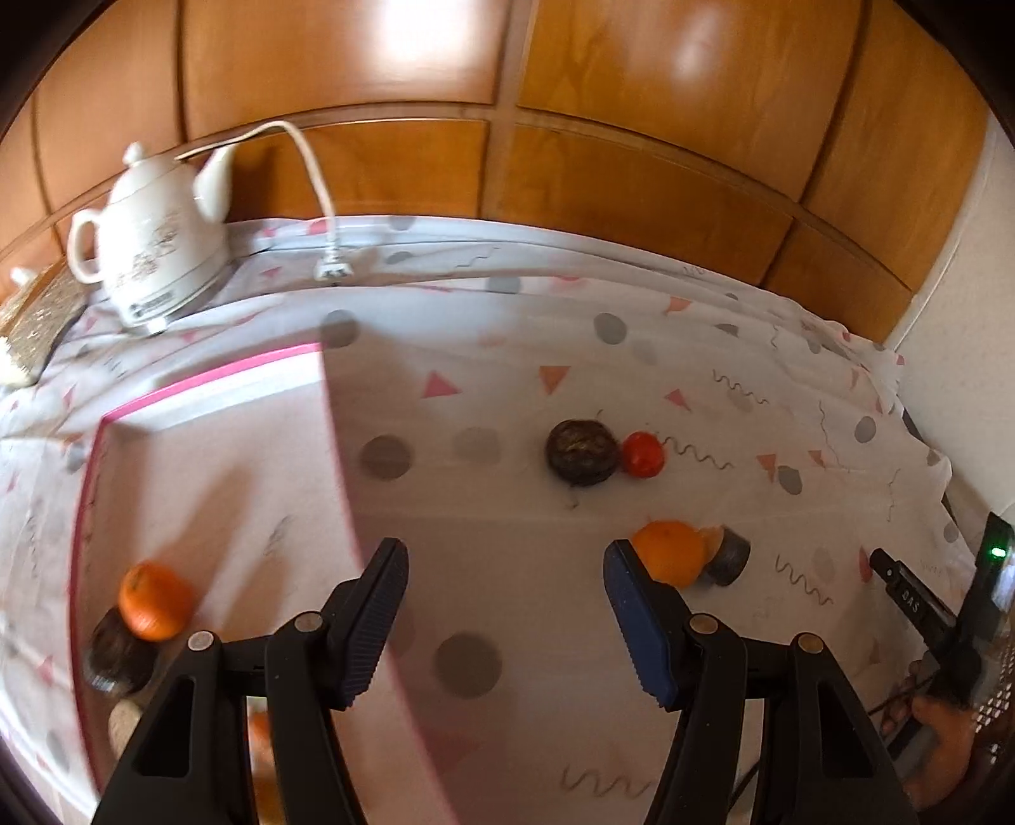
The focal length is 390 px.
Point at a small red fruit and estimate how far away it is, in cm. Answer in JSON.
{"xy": [642, 454], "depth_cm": 22.6}
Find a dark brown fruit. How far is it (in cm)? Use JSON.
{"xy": [581, 452], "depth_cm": 21.6}
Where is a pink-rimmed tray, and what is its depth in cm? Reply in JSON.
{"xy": [280, 450], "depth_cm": 20.2}
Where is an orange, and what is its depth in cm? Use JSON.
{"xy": [671, 560], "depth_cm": 17.3}
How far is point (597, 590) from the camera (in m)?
0.188
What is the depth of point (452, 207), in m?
0.367
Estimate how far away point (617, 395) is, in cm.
28.1
